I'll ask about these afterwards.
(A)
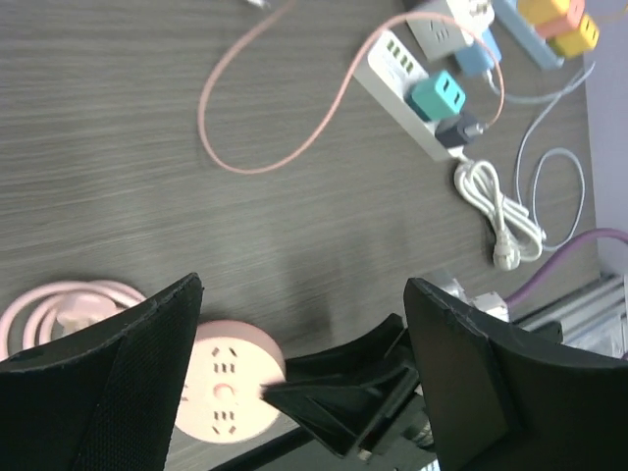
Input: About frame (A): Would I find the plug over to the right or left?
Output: Right
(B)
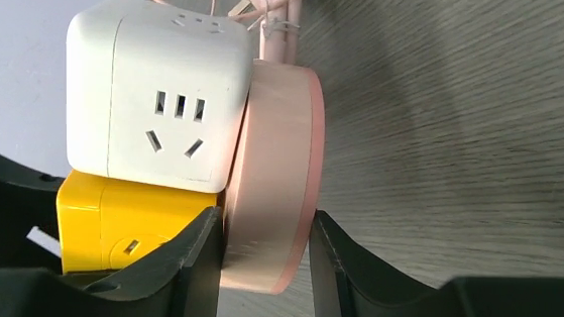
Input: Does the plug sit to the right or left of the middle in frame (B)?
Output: Left
